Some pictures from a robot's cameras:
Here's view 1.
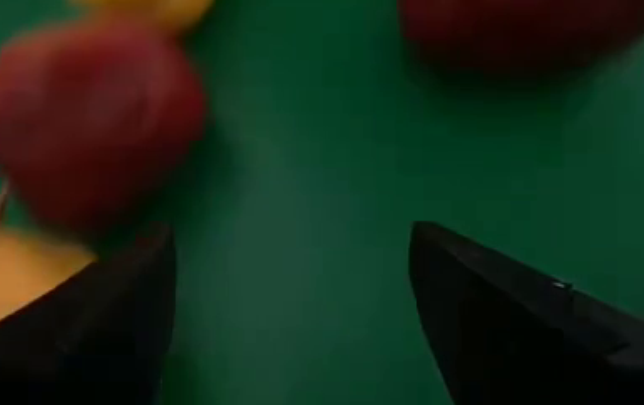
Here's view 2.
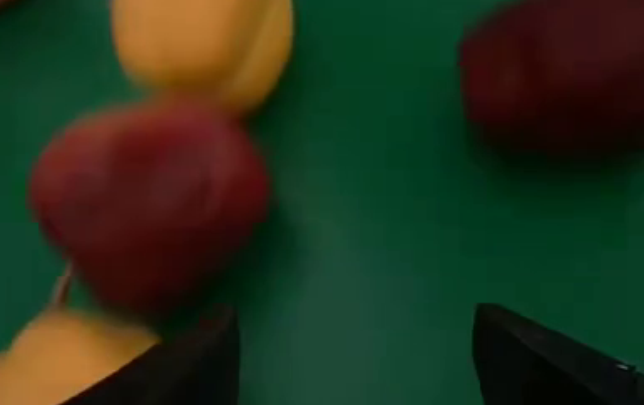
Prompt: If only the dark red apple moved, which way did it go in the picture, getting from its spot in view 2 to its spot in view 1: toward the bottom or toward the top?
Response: toward the top

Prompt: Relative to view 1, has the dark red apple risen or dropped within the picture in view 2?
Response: dropped

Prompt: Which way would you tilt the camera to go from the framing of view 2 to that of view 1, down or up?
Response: down

